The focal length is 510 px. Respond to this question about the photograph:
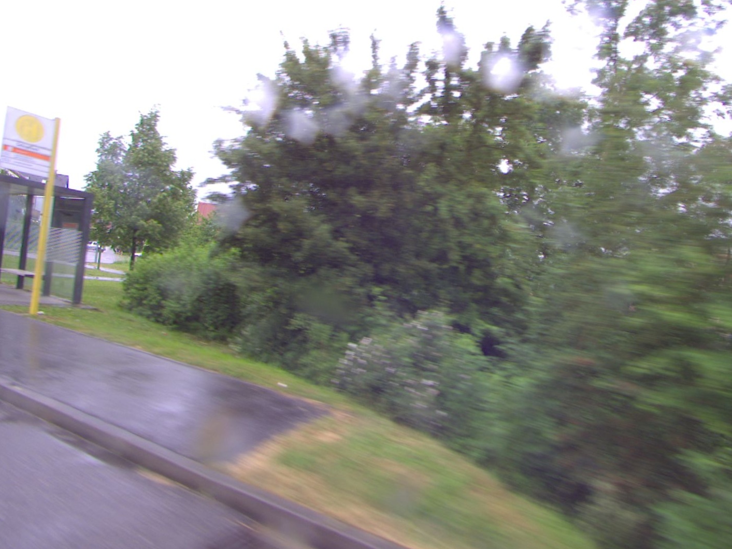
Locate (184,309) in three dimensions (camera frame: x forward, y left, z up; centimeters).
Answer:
(1298, 443, -83)

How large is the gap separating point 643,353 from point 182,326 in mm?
10924

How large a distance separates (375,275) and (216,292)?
405 centimetres

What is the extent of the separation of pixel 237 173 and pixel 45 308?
5.06 m

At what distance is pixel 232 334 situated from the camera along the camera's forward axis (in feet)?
42.3

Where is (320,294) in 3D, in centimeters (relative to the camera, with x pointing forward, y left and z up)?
(978, 84, -38)

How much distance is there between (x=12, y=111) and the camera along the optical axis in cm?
916

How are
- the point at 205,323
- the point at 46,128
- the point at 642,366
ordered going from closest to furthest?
1. the point at 642,366
2. the point at 46,128
3. the point at 205,323

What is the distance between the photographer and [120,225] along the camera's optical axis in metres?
19.6

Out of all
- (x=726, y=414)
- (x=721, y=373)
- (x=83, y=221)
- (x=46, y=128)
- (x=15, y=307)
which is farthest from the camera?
(x=83, y=221)

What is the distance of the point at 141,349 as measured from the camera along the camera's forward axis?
7.49 m

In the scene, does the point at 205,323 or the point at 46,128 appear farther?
the point at 205,323

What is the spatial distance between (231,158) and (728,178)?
27.1ft

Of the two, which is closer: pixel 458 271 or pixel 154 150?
pixel 458 271

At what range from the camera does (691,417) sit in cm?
365

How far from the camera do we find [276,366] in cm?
1024

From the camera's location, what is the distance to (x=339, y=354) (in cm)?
862

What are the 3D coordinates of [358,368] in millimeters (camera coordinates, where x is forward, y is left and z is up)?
(7002, 89, -1240)

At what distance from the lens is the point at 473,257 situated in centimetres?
1166

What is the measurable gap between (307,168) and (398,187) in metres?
1.90

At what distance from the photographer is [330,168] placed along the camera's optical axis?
9.98m

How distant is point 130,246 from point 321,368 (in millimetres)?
15934

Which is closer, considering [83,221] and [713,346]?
[713,346]
